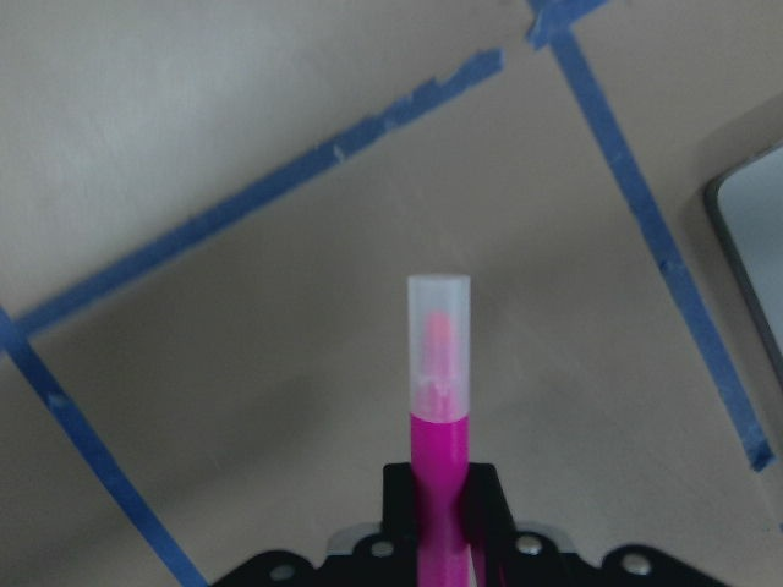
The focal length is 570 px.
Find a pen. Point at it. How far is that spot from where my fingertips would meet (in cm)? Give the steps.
Where the fingertips would meet: pixel (438, 499), depth: about 16.0 cm
Pen: pixel (438, 299), depth: about 14.1 cm
Ahead = object depth - fingertip depth = 14.1 - 16.0 = -1.9 cm
Right of the fingertips: about -0.2 cm
Down from the fingertips: about -5.7 cm
Total distance = sqrt(ahead^2 + right^2 + down^2) = sqrt((-1.9)^2 + (-0.2)^2 + (-5.7)^2) = 6.0 cm
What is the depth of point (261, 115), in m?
0.21
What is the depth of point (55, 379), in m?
0.23
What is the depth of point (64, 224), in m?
0.21
